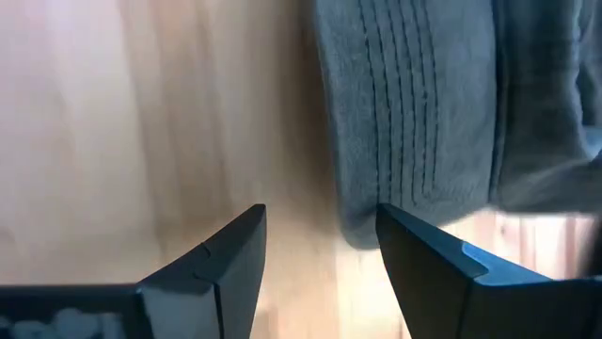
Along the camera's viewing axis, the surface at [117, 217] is 0.093 metres out.
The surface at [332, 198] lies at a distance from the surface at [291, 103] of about 0.044 metres.
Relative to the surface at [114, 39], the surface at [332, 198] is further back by 0.044 metres.
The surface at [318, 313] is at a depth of 0.134 metres.
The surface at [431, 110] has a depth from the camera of 0.118 metres.
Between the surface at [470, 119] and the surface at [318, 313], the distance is 0.105 metres.
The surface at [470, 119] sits 0.128 metres from the camera.
